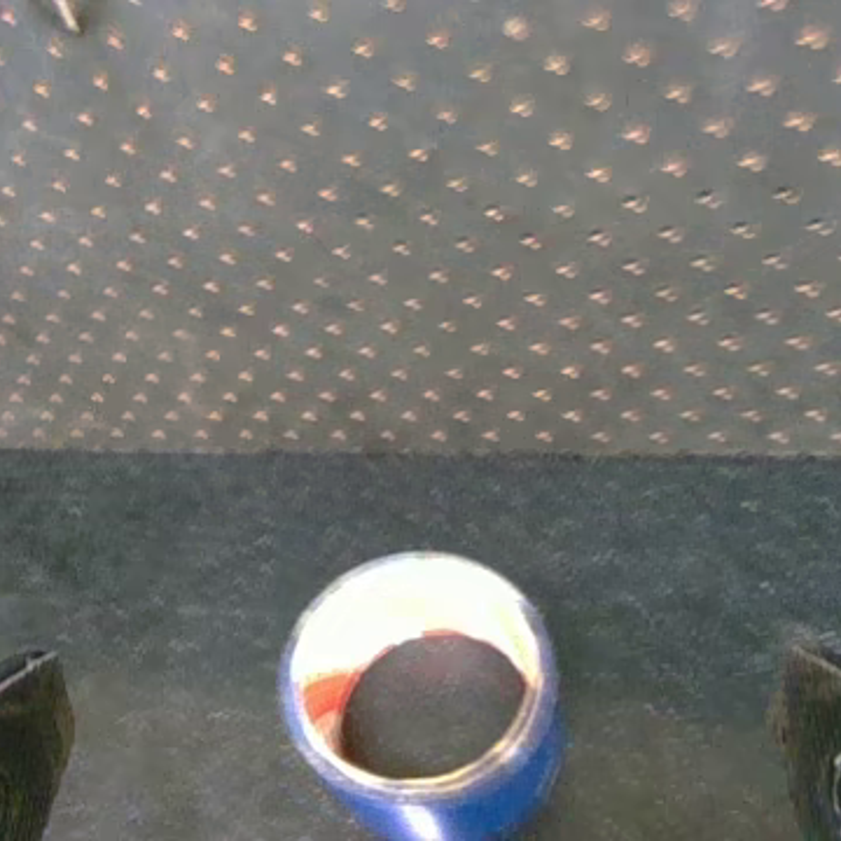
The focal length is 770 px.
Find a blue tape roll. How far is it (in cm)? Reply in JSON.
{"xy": [416, 594], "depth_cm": 29.0}
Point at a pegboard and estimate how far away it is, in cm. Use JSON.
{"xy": [582, 225], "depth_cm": 28.4}
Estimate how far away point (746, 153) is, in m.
0.25
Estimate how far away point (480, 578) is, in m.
0.28
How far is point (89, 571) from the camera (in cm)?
37.3
